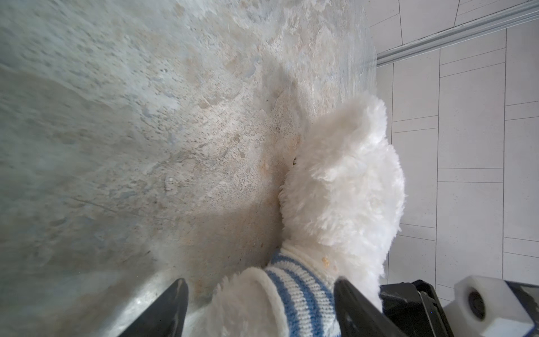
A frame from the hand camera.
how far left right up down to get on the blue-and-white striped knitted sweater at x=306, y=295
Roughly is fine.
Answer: The sideways and vertical offset from the gripper's axis to the blue-and-white striped knitted sweater is 29 mm to the right and 22 mm down.
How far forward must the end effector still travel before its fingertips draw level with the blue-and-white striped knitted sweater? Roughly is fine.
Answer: Along the tool axis, the blue-and-white striped knitted sweater sits beyond the tool tip by 11 mm.
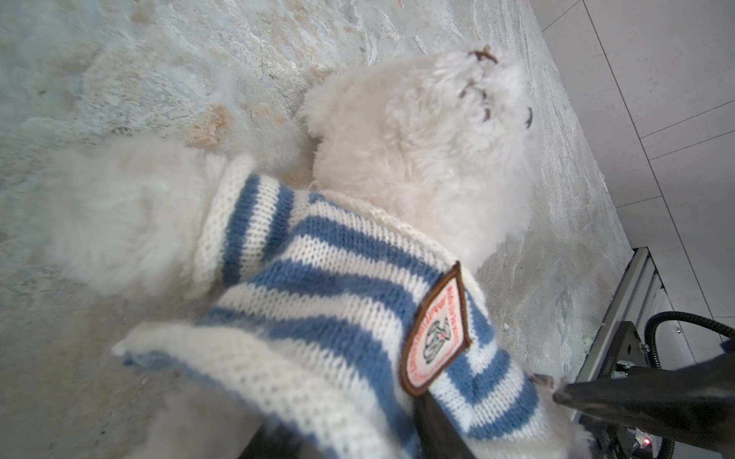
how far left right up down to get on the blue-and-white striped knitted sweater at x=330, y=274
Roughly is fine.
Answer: The sideways and vertical offset from the gripper's axis to the blue-and-white striped knitted sweater is 6 mm to the left and 47 mm up.
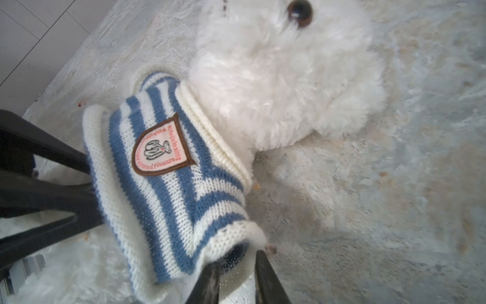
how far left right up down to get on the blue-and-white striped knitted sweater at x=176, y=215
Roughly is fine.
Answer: The sideways and vertical offset from the gripper's axis to the blue-and-white striped knitted sweater is 30 mm to the left and 22 mm up.
